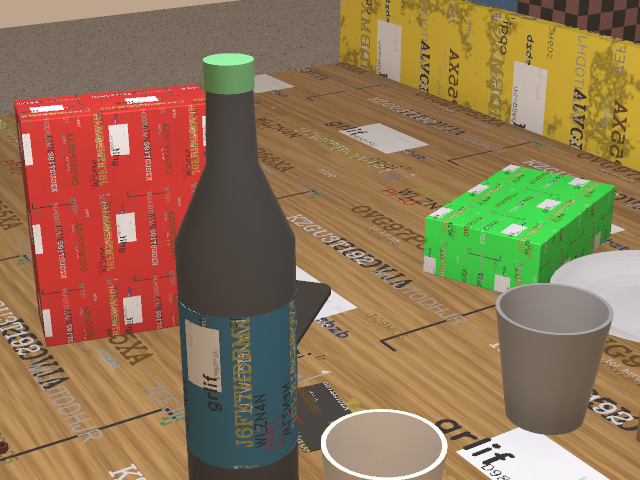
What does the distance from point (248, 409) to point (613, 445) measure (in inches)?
11.30

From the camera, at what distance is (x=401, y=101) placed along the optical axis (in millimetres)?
1643

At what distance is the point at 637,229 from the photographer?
1178 millimetres

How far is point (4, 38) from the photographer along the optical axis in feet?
15.770

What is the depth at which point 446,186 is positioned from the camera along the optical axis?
4.275 feet

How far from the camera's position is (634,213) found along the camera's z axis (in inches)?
48.06

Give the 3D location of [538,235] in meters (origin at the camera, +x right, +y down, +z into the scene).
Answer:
(0.204, -0.004, 1.012)

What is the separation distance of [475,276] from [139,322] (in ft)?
1.060

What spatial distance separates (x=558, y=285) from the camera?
2.751 ft

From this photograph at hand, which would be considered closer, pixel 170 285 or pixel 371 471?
pixel 371 471

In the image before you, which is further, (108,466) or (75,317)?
(75,317)

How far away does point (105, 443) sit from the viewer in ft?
2.637

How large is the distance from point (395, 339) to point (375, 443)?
0.297 meters

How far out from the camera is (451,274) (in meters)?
1.060

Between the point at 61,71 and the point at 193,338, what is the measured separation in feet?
12.390

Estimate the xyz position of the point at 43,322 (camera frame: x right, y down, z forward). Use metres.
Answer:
(-0.238, 0.071, 0.934)

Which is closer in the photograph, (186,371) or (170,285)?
(186,371)
